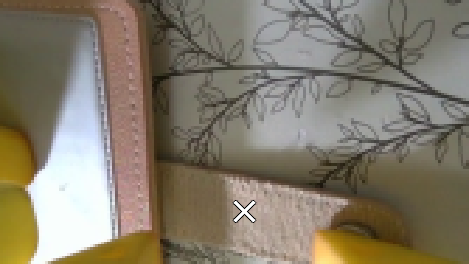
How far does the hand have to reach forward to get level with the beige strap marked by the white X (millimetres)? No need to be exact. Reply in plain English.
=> Approximately 9 mm.
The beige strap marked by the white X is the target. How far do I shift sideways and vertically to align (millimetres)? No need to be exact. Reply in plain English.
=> 1 mm to the right and 4 mm up should do it.
